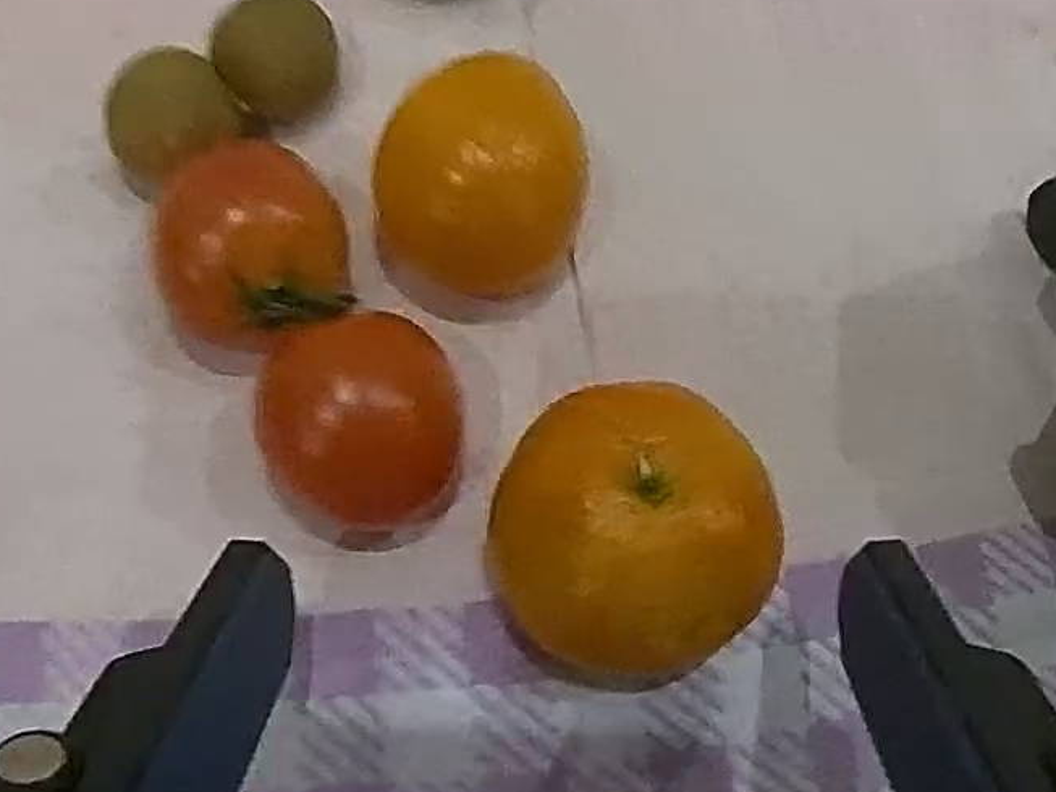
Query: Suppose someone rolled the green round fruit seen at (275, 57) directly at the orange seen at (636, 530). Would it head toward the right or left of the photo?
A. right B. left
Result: A
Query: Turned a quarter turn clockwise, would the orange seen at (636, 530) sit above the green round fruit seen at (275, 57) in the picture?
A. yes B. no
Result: B
